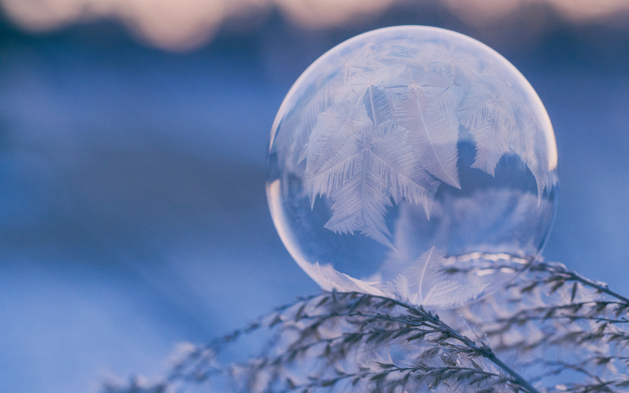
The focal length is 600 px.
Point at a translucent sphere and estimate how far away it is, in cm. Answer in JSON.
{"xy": [413, 166], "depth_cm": 11.8}
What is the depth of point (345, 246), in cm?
12.6
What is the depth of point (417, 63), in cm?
12.5
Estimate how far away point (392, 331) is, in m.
0.122
